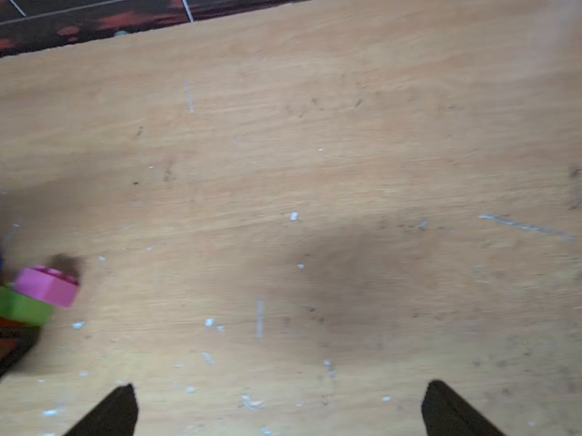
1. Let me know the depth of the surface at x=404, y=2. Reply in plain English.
The surface at x=404, y=2 sits about 16.4 inches away.
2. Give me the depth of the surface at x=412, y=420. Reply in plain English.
It's about 7.9 inches away.
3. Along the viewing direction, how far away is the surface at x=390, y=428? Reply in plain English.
I'd say 7.9 inches.
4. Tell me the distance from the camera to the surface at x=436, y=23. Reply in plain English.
I'd estimate 15.4 inches.
